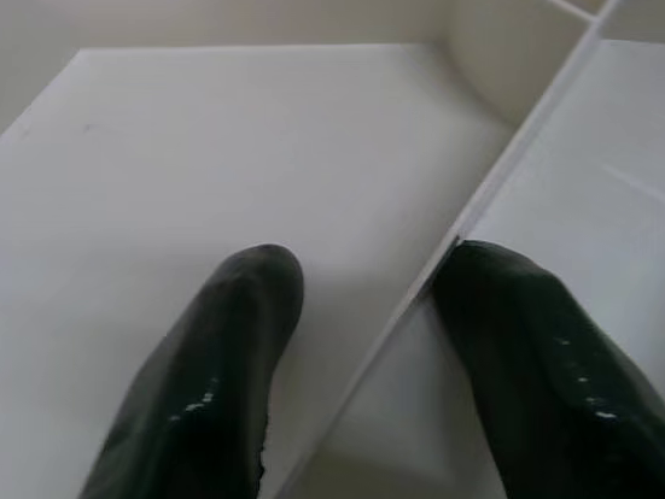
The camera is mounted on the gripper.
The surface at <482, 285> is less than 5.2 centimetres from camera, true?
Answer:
No
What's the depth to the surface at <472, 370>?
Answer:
8 centimetres
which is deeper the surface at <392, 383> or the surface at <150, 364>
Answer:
The surface at <392, 383>
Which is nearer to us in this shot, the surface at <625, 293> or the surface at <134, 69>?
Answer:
The surface at <625, 293>
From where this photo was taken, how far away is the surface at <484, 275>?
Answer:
8 centimetres
